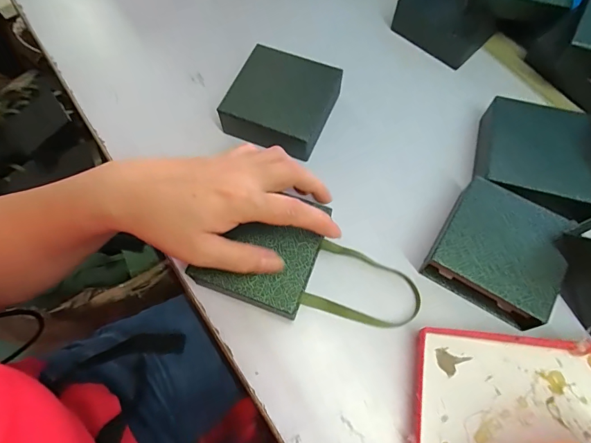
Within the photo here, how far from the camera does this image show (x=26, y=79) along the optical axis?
80.5cm

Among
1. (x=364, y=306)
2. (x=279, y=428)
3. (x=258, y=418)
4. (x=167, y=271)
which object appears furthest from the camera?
(x=258, y=418)

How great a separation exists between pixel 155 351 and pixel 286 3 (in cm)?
50.2

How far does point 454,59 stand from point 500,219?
19.8cm

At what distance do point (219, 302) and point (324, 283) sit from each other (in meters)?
0.089

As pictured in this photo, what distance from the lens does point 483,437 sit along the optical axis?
282mm

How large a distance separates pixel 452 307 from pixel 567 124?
19.4 cm

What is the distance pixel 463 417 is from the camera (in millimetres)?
287

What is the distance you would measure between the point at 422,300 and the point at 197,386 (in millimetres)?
297

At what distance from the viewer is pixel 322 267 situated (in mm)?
335

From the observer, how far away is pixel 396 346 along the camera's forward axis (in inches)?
12.24

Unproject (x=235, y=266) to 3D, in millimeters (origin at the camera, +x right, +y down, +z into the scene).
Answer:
(-44, 32, 283)

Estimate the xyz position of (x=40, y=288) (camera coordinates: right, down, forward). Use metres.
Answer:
(-0.213, 0.056, 0.328)

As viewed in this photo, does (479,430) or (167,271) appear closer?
(479,430)

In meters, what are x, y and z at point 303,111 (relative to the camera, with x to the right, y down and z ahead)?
(0.007, -0.111, 0.391)

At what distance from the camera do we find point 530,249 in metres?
0.306

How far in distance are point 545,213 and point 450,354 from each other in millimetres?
140

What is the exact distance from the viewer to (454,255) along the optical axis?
0.304 m

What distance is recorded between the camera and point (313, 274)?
332 mm

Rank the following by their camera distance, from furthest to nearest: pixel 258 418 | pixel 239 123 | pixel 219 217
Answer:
pixel 258 418, pixel 239 123, pixel 219 217

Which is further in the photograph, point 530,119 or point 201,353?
point 201,353

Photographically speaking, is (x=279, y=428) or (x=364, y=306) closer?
(x=279, y=428)

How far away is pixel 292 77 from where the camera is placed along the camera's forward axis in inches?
15.23
